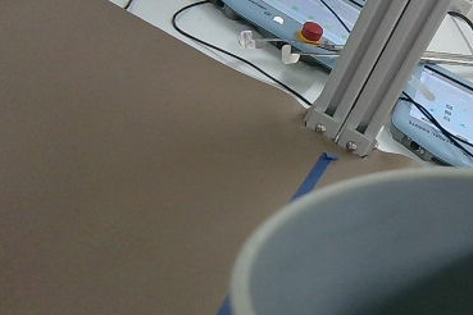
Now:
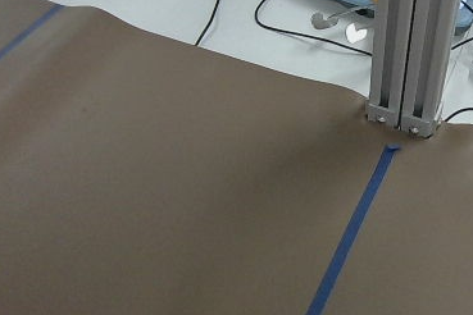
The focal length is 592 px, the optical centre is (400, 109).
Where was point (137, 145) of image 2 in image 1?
[51, 83]
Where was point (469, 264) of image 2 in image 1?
hidden
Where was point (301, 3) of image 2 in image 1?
[221, 22]
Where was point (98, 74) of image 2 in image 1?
[13, 4]
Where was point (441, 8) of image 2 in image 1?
[426, 23]
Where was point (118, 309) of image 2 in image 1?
[3, 243]
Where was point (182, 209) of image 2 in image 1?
[97, 159]
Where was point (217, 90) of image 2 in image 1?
[149, 58]
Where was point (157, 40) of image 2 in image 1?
out of view
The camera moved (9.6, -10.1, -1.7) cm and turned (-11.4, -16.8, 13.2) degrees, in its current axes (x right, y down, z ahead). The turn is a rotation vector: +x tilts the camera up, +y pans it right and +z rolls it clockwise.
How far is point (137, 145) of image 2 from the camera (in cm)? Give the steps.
In image 1: (51, 83)
Lens distortion: small
With the camera's turn undone = (51, 83) rotated by (11.4, 16.8, -13.2) degrees = (241, 27)
Shift in y = 27 - 145 = -118 px
Pixels from centre = 27 - 109 = -82 px
Depth = (focal length * move down - pixels from centre * move ahead) / shift = (592 * (-10.1) - (-82) * (-1.7)) / (-118) = (-5979.2 - 139.4) / (-118) = -6118.6 / (-118) = 51.9 cm
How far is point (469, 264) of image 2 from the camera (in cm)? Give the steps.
In image 1: hidden, so can't triangulate
Depth ≈ 46.8 cm
